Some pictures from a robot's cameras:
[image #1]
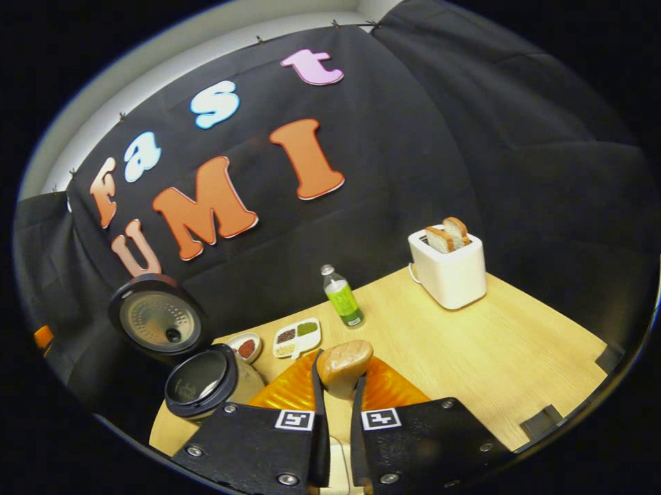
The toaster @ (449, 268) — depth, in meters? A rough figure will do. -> 0.41 m
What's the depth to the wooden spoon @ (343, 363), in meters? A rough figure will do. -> 0.10 m
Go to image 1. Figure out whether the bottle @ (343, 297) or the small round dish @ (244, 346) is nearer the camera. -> the bottle
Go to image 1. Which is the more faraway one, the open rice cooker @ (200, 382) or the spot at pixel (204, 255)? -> the spot at pixel (204, 255)
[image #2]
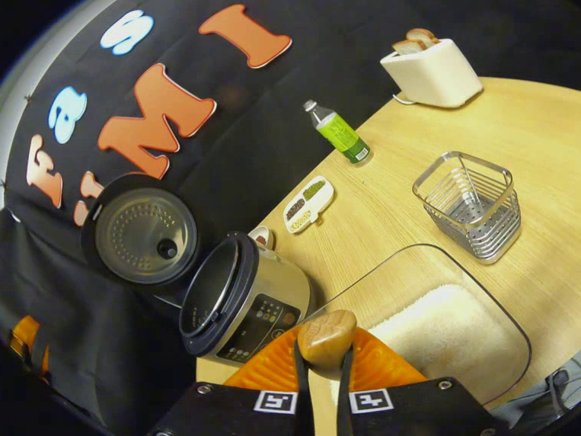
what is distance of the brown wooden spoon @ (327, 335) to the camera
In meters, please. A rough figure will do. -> 0.10 m
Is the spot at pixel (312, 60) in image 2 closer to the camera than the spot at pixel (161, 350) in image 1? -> no
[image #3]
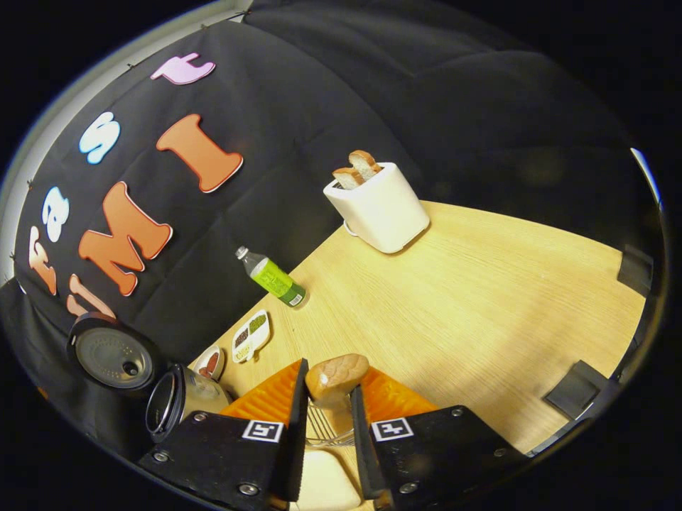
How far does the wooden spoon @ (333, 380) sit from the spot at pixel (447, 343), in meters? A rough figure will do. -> 0.21 m
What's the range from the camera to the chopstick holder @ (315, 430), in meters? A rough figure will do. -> 0.23 m
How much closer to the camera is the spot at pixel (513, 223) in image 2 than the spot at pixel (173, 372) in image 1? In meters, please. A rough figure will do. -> 0.21 m
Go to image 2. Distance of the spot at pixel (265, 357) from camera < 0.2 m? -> yes
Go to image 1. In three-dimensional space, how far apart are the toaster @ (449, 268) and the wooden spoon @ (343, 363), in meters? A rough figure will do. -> 0.39 m
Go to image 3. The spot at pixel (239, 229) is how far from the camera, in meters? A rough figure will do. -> 0.66 m
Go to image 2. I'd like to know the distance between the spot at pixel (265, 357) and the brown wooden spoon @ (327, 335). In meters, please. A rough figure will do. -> 0.03 m
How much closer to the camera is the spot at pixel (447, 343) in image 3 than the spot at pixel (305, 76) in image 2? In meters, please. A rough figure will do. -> 0.39 m
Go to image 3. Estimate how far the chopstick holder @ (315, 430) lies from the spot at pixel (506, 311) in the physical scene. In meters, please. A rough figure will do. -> 0.31 m
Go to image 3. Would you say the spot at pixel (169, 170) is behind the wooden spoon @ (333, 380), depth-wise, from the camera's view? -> yes
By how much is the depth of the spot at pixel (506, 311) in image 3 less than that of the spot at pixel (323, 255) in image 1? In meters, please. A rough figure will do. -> 0.55 m
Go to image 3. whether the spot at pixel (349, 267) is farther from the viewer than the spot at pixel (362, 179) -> yes
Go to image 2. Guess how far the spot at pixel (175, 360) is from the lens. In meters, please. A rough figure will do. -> 0.90 m
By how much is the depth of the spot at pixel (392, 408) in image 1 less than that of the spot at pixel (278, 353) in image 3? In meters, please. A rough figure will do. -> 0.38 m
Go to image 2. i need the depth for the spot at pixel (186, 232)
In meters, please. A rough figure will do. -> 0.47 m
